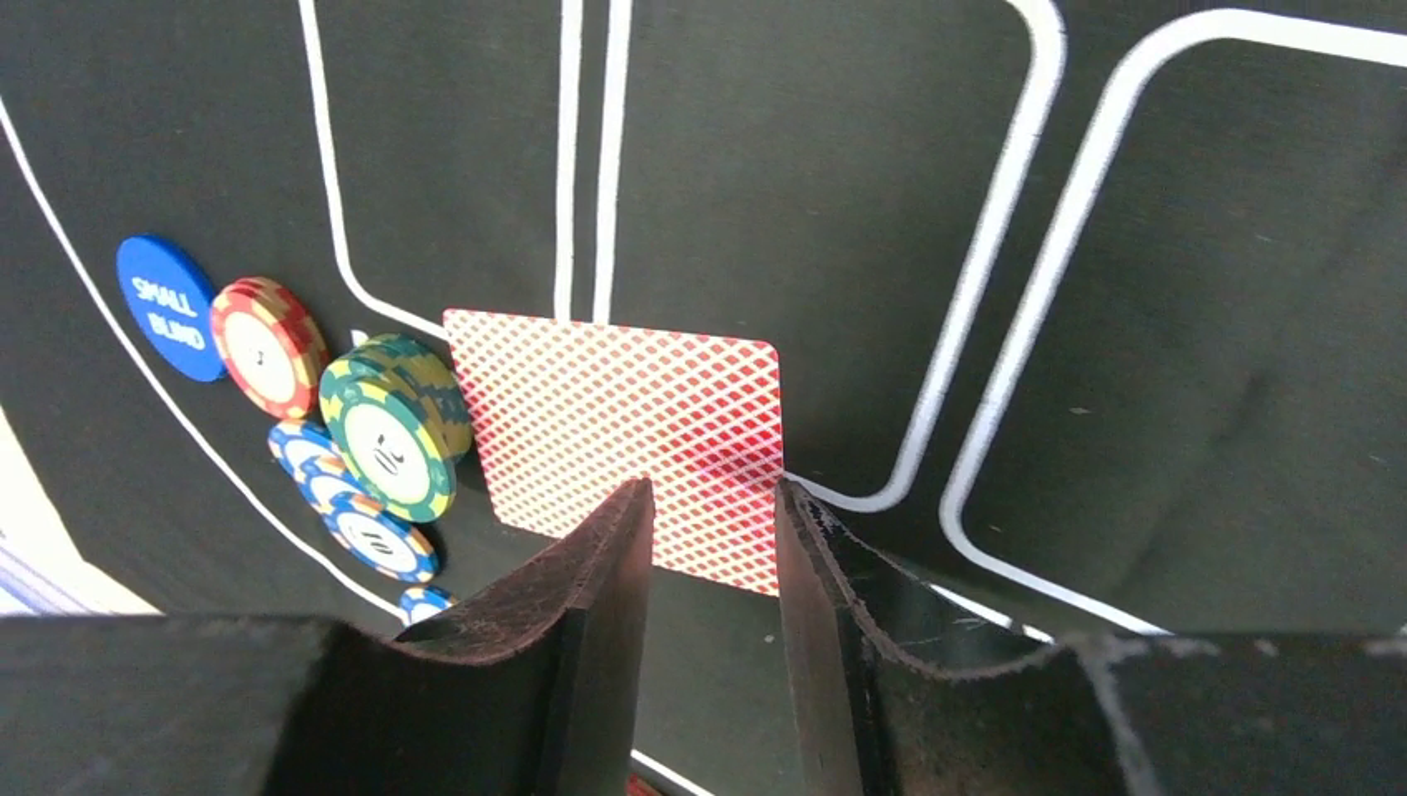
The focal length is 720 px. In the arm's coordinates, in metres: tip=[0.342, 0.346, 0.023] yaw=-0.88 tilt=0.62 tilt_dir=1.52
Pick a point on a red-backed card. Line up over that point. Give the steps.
Red-backed card: pixel (608, 405)
Spot straight below the gripper: (735, 505)
Gap right in the image ≈ -0.032 m
Gap up in the image ≈ 0.018 m
Image right, in the arm's axes = (cos(yaw), sin(yaw)) = (cos(-0.88), sin(-0.88)) = (0.637, -0.771)
Image up, in the arm's axes = (-sin(yaw), cos(yaw)) = (0.771, 0.637)
Move = gap right × image right + gap up × image up = -0.032 × (0.637, -0.771) + 0.018 × (0.771, 0.637) = (-0.007, 0.036) m
Target = tip + move = (0.342, 0.346) + (-0.007, 0.036) = (0.335, 0.382) m
Length of the move = √((-0.007)² + 0.036²) = 0.037 m
Lined up to begin with (within 0.02 m)? 0.037 ≥ 0.02, so no
